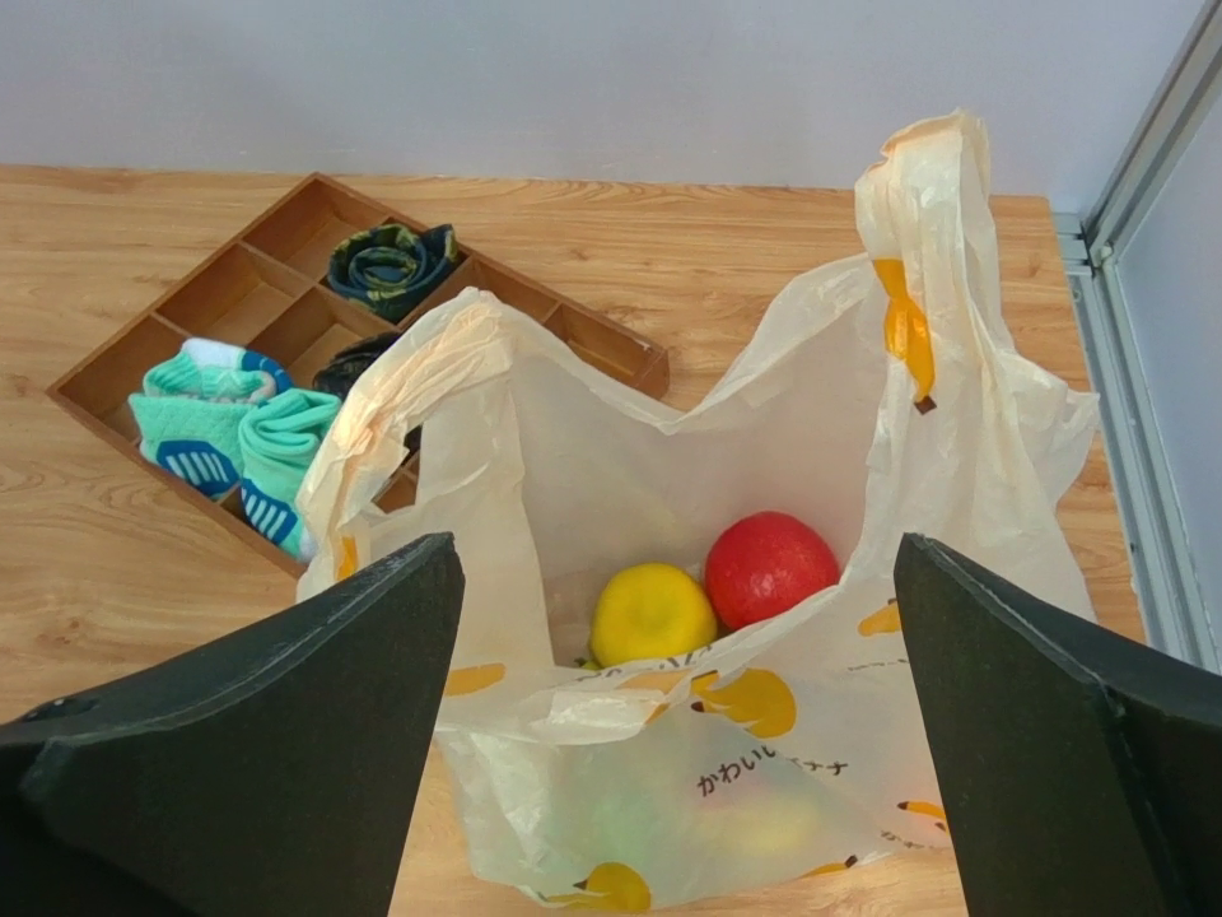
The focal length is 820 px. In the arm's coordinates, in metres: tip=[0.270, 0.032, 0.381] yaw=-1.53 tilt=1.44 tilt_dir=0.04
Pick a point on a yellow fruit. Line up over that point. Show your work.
Yellow fruit: at (654, 613)
Going straight down, the gripper lands at: (689, 812)
Error right in the image ≈ -0.017 m
Error up in the image ≈ 0.080 m
Image right, in the arm's axes = (cos(yaw), sin(yaw)) = (cos(-1.53), sin(-1.53)) = (0.041, -0.999)
Image up, in the arm's axes = (-sin(yaw), cos(yaw)) = (0.999, 0.041)
Move = error right × image right + error up × image up = -0.017 × (0.041, -0.999) + 0.080 × (0.999, 0.041) = (0.079, 0.020) m
Goal = tip + move = (0.270, 0.032) + (0.079, 0.020) = (0.349, 0.052) m
Distance to move = √(0.079² + 0.020²) = 0.081 m
Already lined up (within 0.02 m)? 0.081 ≥ 0.02, so no
